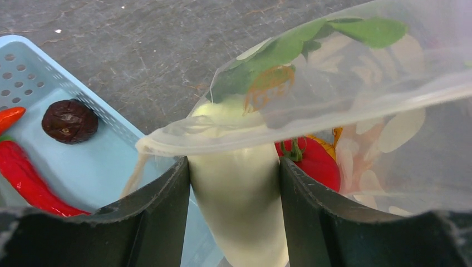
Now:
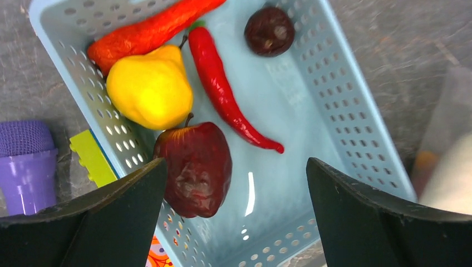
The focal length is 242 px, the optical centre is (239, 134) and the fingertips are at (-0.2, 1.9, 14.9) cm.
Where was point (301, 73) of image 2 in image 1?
[127, 143]
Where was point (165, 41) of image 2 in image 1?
out of view
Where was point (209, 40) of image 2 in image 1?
[10, 150]
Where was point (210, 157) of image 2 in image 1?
out of view
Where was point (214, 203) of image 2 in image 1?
out of view
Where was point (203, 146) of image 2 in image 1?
out of view
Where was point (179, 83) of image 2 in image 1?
out of view
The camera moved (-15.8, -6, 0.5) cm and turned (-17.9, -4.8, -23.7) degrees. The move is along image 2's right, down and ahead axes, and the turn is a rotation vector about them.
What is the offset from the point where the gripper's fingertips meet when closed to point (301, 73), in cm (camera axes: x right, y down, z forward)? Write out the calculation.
Same point in image 1: (127, 143)
Lens distortion: small
Corrected for the turn = (127, 143) rotated by (17.9, 4.8, 23.7) degrees = (166, 25)
Shift in x = 166 - 301 = -135 px
Pixels from centre = 166 - 239 = -73 px
Depth = (focal length * move right - pixels from centre * move ahead) / shift = (242 * (-15.8) - (-73) * 0.5) / (-135) = (-3823.6 - (-36.5)) / (-135) = -3787.1 / (-135) = 28.1 cm
Right of the camera = (x - centre x) * depth / focal length = (301 - 239) * 28.1 / 242 = 7.2 cm
Down from the camera = (y - centre y) * depth / focal length = (73 - 134) * 28.1 / 242 = -7.1 cm
From the fingertips = (right, down, depth) - fingertips = (7.2, -7.1, 28.1) - (-0.2, 1.9, 14.9) = (7.4, -9.0, 13.2) cm
Would the fingertips close on that exact spot? no
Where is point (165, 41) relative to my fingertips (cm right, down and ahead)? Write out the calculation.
Same point in image 1: out of view, so can't triangulate
Depth by eye: about 23.4 cm
Right of the camera = (x - centre x) * depth / focal length = (165 - 239) * 23.4 / 242 = -7.2 cm
Down from the camera = (y - centre y) * depth / focal length = (41 - 134) * 23.4 / 242 = -9.0 cm
From the fingertips = (right, down, depth) - fingertips = (-7.2, -9.0, 23.4) - (-0.2, 1.9, 14.9) = (-7.0, -10.9, 8.5) cm
Would the fingertips close on that exact spot? no
